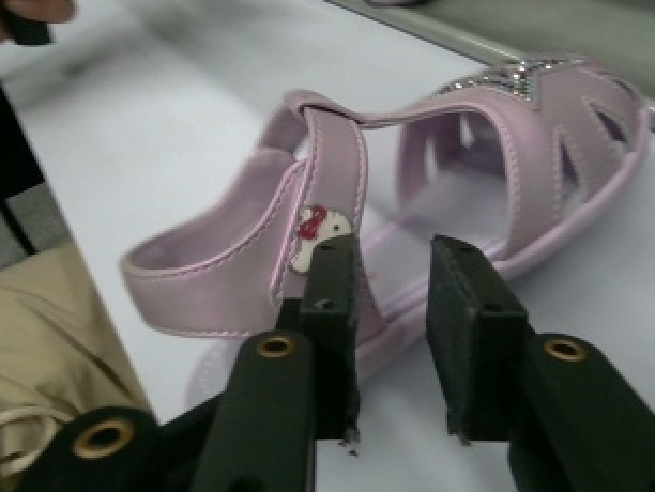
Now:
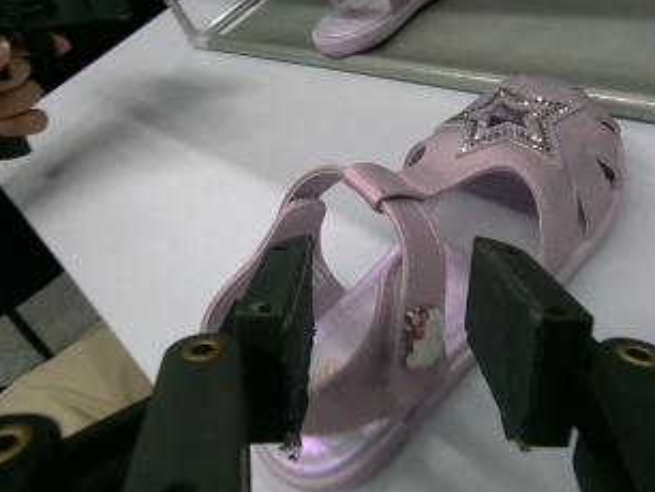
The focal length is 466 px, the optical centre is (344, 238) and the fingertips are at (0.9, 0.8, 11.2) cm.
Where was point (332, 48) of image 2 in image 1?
out of view
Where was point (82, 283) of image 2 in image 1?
[61, 197]
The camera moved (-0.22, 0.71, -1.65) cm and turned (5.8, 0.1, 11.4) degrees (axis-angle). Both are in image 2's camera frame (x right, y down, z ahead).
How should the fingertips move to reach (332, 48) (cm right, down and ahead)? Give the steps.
Same point in image 1: out of view, so can't triangulate
Depth ≈ 29.7 cm
Right of the camera = (x - centre x) · depth / focal length = (332 - 344) · 29.7 / 466 = -0.8 cm
Down from the camera = (y - centre y) · depth / focal length = (48 - 238) · 29.7 / 466 = -12.1 cm
From the fingertips = (right, down, depth) - fingertips = (-0.8, -12.1, 29.7) - (0.9, 0.8, 11.2) = (-1.7, -12.9, 18.5) cm
Between the fingers? no
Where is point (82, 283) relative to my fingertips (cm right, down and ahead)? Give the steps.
Same point in image 1: (61, 197)
Lens distortion: small
Corrected for the turn = (61, 197) rotated by (-5.8, -0.1, -11.4) degrees = (61, 301)
Disparity in x = 61 - 82 = -21 px
Pixels from centre = 61 - 344 = -283 px
Depth = (focal length · move right - pixels from centre · move ahead) / disparity = (466 · (-0.22) - (-283) · (-1.65)) / (-21) = (-102.52 - 466.95) / (-21) = -569.47 / (-21) = 27.1 cm
Right of the camera ≈ -15.4 cm
Down from the camera ≈ 2.6 cm
From the fingertips = (right, down, depth) - fingertips = (-15.4, 2.6, 27.1) - (0.9, 0.8, 11.2) = (-16.3, 1.8, 15.9) cm
Between the fingers? no
